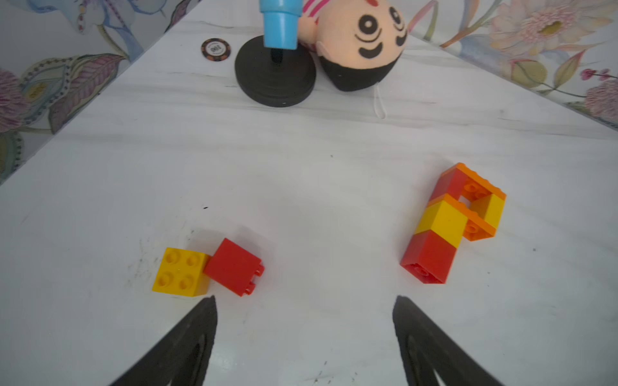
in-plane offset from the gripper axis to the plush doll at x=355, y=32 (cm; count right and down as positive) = (5.4, -12.3)
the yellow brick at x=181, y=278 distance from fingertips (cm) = 12.5
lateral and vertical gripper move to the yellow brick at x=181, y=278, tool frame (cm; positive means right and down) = (-9.8, 4.8)
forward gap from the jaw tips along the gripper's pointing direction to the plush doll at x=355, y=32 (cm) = 22.5
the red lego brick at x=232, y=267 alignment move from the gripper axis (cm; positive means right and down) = (-6.3, 5.2)
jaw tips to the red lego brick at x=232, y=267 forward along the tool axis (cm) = 7.5
